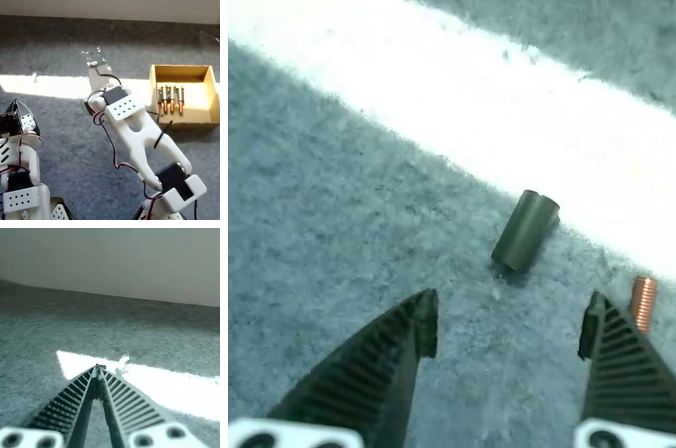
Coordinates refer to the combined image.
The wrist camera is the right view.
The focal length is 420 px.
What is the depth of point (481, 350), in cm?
19.1
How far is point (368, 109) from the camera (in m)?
0.202
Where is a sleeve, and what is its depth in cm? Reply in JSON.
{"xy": [527, 232], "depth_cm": 17.7}
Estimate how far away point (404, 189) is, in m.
0.198
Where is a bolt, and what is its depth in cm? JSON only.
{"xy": [641, 304], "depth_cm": 17.8}
